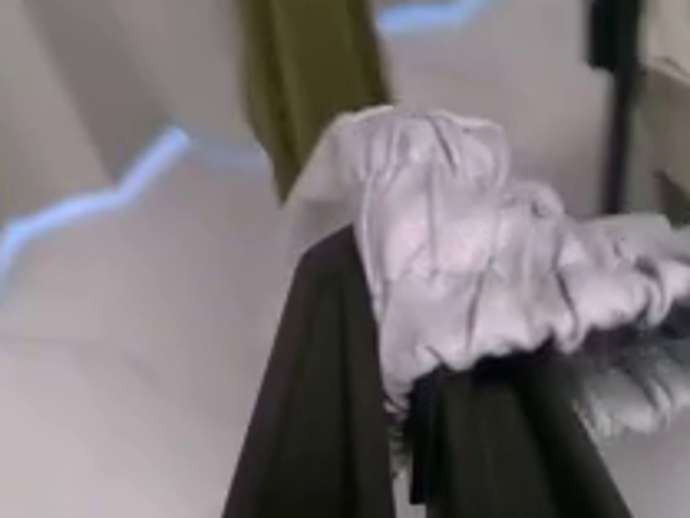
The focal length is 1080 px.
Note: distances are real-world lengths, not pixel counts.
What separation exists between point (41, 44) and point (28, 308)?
0.346 meters

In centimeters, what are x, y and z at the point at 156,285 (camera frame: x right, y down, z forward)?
(-24.6, 3.6, 138.6)

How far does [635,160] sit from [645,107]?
6.8cm

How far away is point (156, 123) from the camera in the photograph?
1459 millimetres

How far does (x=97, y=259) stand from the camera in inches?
56.24

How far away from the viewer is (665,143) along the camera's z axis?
93.4cm

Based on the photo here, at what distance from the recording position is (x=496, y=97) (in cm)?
150.2

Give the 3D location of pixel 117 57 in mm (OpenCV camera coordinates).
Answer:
(-290, -254, 1356)

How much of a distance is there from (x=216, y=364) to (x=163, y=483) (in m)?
0.163

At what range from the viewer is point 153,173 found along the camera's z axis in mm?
1507

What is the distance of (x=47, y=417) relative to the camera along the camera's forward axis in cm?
127.6

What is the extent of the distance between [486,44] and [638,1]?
2.497 ft

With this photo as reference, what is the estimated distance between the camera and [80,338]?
1.347m

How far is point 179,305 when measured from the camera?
1354 mm

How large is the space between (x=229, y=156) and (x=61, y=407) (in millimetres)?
433

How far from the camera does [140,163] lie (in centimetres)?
149.0

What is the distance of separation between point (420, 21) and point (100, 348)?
0.692m

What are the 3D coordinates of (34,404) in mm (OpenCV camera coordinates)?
(-379, 178, 1289)
